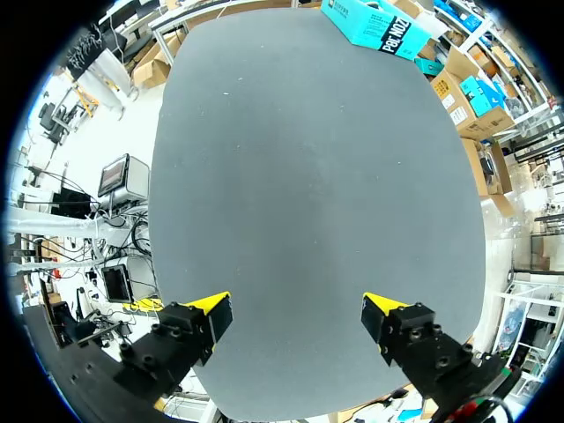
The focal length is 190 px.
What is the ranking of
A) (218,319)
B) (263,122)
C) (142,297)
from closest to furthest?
(218,319) < (263,122) < (142,297)

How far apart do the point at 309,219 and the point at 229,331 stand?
0.20 metres

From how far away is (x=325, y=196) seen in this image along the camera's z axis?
0.25 meters

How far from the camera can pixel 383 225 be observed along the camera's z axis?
0.832 ft

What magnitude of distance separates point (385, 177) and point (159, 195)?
358mm

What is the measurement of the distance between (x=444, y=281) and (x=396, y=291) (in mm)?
129

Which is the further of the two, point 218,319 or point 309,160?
point 309,160

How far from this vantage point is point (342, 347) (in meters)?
0.23

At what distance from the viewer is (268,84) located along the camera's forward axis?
26.2cm

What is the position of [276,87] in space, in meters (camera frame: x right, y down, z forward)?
(-0.031, -0.243, 0.262)

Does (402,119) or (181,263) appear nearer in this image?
(181,263)

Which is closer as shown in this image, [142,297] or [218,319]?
[218,319]

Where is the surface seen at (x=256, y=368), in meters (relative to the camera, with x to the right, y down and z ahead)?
(-0.059, 0.226, 0.222)

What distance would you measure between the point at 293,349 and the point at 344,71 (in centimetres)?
51.6

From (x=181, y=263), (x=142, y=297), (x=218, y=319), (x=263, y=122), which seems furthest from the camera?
(x=142, y=297)

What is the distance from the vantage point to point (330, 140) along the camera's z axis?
0.26m

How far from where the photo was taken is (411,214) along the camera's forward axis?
259 millimetres

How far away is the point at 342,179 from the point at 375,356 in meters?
0.30

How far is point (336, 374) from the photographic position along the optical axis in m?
0.23

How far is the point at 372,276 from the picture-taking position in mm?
246

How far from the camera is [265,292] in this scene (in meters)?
0.23

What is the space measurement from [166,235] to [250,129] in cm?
20.6

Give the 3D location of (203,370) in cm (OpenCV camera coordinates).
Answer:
(-15.5, 24.8, 21.3)
